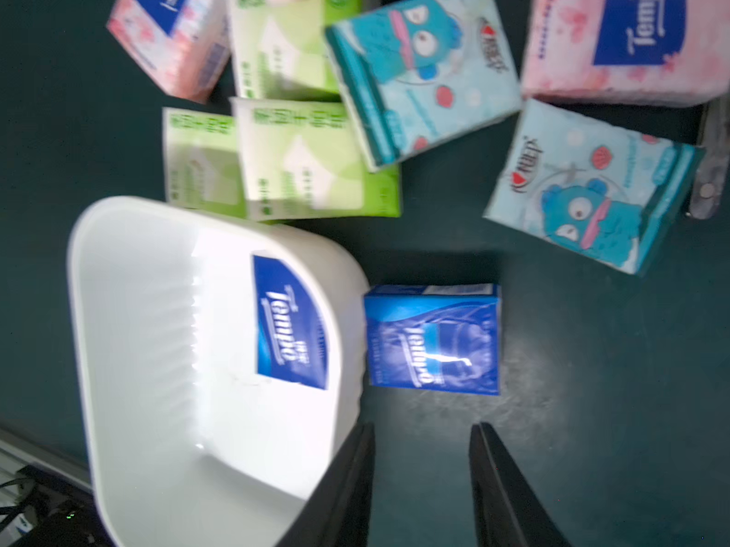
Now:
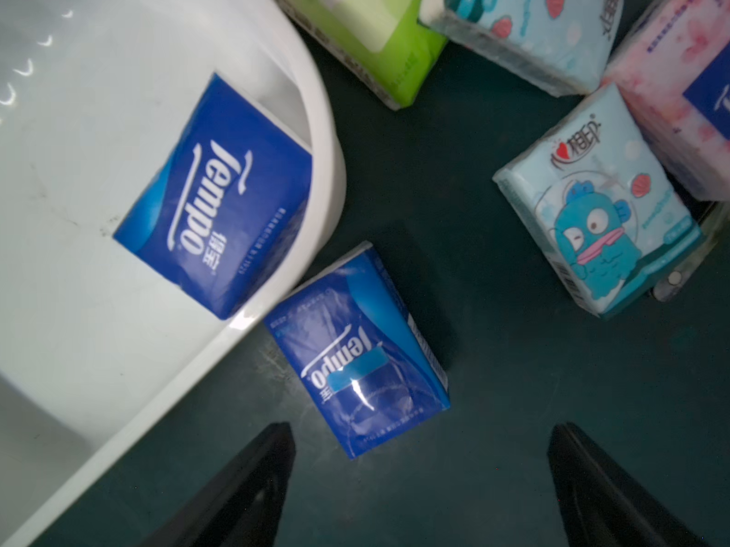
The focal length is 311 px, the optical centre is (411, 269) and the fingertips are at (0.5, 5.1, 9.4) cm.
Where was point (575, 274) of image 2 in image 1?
[589, 256]
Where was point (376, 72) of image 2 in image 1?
[367, 215]
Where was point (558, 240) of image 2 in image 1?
[556, 241]
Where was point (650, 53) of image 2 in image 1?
[544, 58]
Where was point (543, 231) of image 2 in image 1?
[543, 239]
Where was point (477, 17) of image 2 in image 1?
[398, 154]
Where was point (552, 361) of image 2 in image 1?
[629, 322]
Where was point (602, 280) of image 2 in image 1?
[615, 249]
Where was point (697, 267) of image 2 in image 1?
[727, 165]
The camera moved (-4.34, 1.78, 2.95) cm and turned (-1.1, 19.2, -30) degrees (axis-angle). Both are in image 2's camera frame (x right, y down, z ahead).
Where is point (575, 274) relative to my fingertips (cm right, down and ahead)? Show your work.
In image 1: (589, 256)
Lens distortion: small
With the camera's turn undone = (589, 256) rotated by (1.1, -19.2, 30) degrees = (460, 307)
Parallax in x = 460 − 575 = -115 px
Pixels from centre = 460 − 411 = 49 px
Depth = (focal length × move right − pixels from centre × move ahead) ÷ parallax = (311 × (-4.34) − 49 × 2.95) ÷ (-115) = (-1349.74 − 144.55) ÷ (-115) = -1494.29 ÷ (-115) = 13.0 cm
Right of the camera = (x − centre x) × depth ÷ focal length = (575 − 411) × 13.0 ÷ 311 = 6.9 cm
Down from the camera = (y − centre y) × depth ÷ focal length = (274 − 269) × 13.0 ÷ 311 = 0.2 cm
From the fingertips = (right, down, depth) − fingertips = (6.9, 0.2, 13.0) − (0.5, 5.1, 9.4) = (6.4, -4.9, 3.6) cm
If I closed now, would that point be between the fingertips? no
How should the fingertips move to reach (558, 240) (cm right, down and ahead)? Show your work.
In image 1: (556, 241)
Lens distortion: small
With the camera's turn undone = (556, 241) rotated by (1.1, -19.2, 30) degrees = (443, 282)
Parallax in x = 443 − 558 = -115 px
Pixels from centre = 443 − 411 = 32 px
Depth = (focal length × move right − pixels from centre × move ahead) ÷ parallax = (311 × (-4.34) − 32 × 2.95) ÷ (-115) = (-1349.74 − 94.4) ÷ (-115) = -1444.14 ÷ (-115) = 12.6 cm
Right of the camera = (x − centre x) × depth ÷ focal length = (558 − 411) × 12.6 ÷ 311 = 6.0 cm
Down from the camera = (y − centre y) × depth ÷ focal length = (240 − 269) × 12.6 ÷ 311 = -1.2 cm
From the fingertips = (right, down, depth) − fingertips = (6.0, -1.2, 12.6) − (0.5, 5.1, 9.4) = (5.5, -6.3, 3.2) cm
If I closed now, would that point be between the fingertips? no
